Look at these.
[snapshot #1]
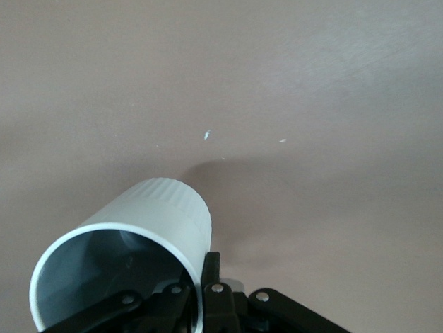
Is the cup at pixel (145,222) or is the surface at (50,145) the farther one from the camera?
surface at (50,145)
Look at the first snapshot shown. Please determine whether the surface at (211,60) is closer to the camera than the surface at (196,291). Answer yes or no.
No.
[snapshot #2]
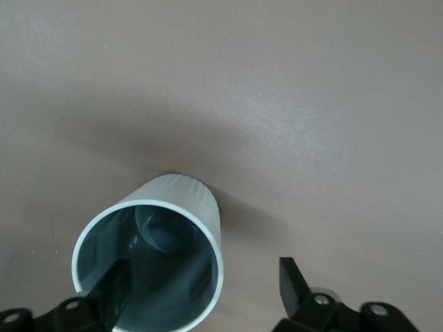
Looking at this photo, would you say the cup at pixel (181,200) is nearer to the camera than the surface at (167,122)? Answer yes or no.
Yes.
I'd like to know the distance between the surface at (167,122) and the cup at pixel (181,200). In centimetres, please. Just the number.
9.1
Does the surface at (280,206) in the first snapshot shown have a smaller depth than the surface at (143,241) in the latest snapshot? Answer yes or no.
No.
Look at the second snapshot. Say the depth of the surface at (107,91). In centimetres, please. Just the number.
21.8
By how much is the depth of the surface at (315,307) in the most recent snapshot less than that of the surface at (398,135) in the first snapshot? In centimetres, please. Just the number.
14.3
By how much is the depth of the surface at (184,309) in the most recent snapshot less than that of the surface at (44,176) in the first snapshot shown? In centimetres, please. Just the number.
12.0
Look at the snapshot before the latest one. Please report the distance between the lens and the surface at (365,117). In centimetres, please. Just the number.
24.4
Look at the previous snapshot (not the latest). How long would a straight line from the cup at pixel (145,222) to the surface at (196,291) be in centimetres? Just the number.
4.1
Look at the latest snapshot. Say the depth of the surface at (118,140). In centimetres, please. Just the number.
22.4
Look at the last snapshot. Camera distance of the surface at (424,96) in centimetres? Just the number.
21.7
